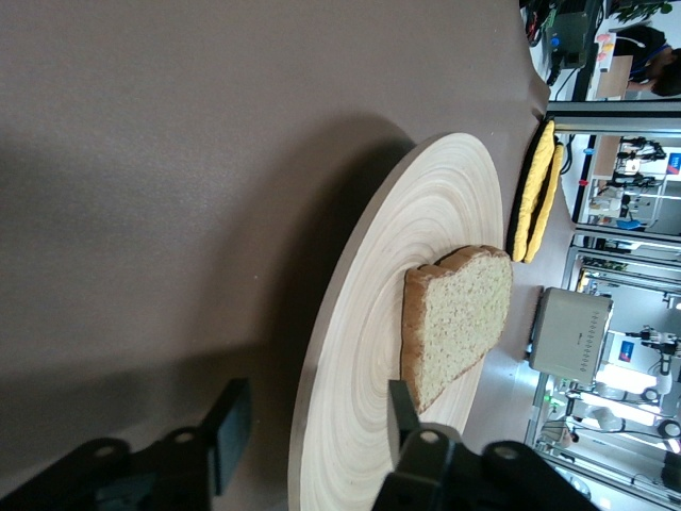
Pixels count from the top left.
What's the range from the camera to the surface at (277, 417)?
22.2 cm
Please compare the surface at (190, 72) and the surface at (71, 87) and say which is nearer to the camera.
the surface at (71, 87)
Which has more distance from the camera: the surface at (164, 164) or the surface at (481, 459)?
the surface at (164, 164)
